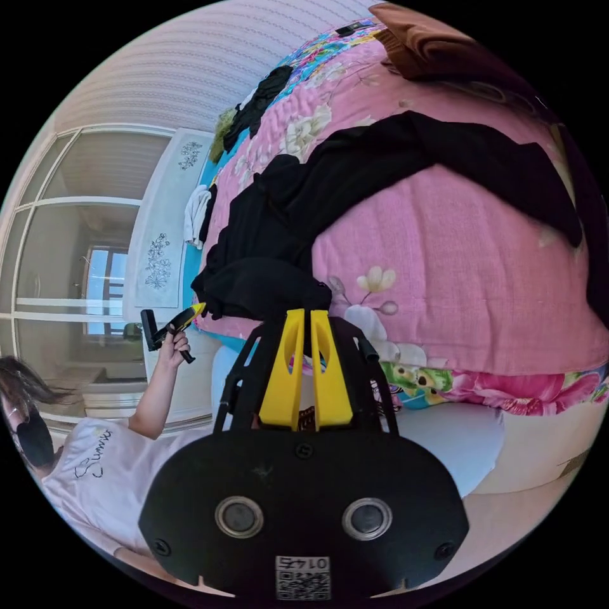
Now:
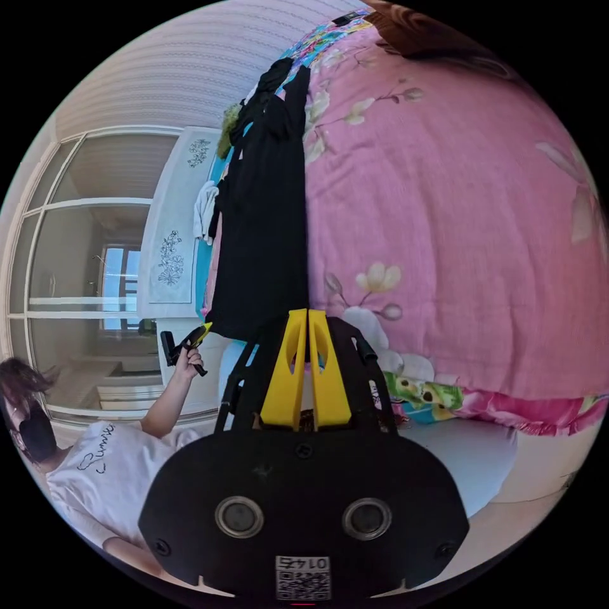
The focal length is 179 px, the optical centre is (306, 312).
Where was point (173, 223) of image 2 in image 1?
[162, 226]
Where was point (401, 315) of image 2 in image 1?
[397, 310]
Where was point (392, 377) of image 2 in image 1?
[390, 366]
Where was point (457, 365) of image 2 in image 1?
[446, 349]
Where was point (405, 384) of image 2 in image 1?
[402, 371]
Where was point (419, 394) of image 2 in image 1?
[414, 380]
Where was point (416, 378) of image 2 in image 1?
[411, 365]
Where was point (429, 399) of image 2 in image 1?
[423, 383]
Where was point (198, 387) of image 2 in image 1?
[186, 394]
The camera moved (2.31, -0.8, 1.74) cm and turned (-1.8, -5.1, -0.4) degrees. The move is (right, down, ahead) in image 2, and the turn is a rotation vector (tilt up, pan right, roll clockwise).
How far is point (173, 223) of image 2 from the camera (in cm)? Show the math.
Match in image 1: (162, 226)
Lens distortion: too large to triangulate
Depth by eye ≈ 97.7 cm
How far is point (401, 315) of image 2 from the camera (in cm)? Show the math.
Match in image 1: (397, 310)
Lens distortion: too large to triangulate
Depth by eye ≈ 12.5 cm
